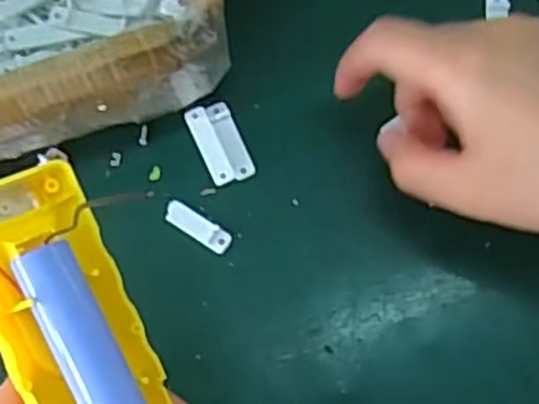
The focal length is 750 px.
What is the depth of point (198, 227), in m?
0.33
